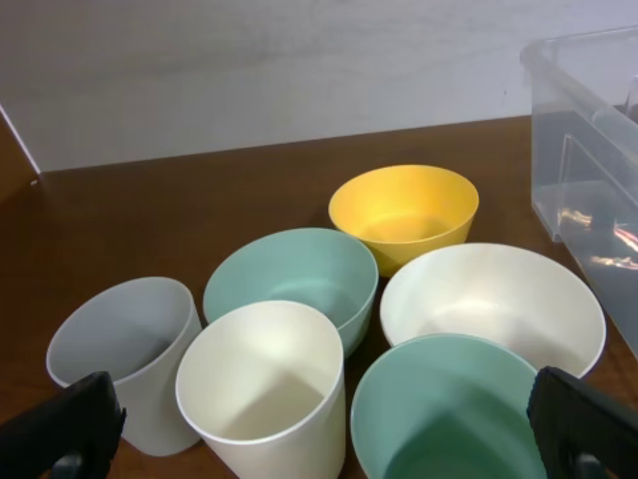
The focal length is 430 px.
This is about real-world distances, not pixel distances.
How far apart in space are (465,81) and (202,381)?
49.3 cm

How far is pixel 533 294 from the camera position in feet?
0.894

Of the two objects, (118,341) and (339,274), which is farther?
(339,274)

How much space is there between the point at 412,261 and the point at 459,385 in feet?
0.323

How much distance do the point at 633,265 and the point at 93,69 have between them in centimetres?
64.2

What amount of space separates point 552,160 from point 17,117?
0.706 meters

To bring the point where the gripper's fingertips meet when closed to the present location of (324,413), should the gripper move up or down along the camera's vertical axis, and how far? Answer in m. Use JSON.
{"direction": "down", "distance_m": 0.036}

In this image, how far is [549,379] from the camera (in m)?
0.087

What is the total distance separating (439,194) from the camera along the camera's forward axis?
384mm

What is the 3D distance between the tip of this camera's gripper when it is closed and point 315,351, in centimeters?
12.8

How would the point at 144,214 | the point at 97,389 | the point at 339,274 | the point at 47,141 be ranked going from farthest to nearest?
the point at 47,141, the point at 144,214, the point at 339,274, the point at 97,389

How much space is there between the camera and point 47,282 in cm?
43.1

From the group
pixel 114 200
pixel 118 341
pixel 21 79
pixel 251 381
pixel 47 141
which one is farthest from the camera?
pixel 47 141

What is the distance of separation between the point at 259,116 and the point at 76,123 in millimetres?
274

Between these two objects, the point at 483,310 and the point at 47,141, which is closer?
the point at 483,310

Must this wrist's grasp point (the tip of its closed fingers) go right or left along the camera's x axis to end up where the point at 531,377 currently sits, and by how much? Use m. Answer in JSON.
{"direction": "right", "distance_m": 0.083}

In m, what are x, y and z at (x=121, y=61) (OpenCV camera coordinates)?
(-0.261, -0.235, 0.575)

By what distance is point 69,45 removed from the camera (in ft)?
1.875

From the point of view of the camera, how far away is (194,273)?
1.311 ft

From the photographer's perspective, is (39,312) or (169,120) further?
(169,120)

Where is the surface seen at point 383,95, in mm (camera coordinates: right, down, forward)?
(85, -189, 563)

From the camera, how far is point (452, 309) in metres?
0.297

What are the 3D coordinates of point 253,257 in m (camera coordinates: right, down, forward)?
(-0.050, 0.014, 0.331)

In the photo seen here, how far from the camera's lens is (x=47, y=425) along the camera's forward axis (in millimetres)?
73

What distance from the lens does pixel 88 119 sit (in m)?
0.628

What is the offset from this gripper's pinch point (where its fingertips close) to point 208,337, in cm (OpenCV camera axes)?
(-5.5, 1.3, 11.5)

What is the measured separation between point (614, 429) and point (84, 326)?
0.822 feet
